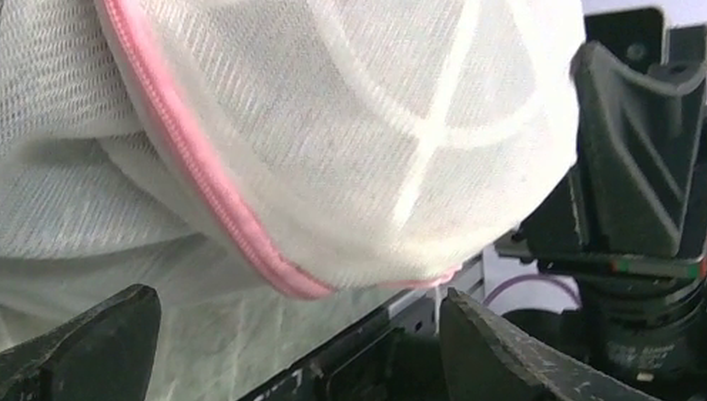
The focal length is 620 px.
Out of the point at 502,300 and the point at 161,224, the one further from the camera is the point at 502,300.
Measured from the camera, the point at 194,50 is 0.116 m away.
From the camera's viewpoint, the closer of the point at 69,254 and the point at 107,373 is the point at 107,373.
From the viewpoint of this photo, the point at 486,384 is 0.105 m away.
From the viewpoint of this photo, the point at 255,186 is 0.128 m away.
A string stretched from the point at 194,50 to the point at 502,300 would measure 0.637 m.
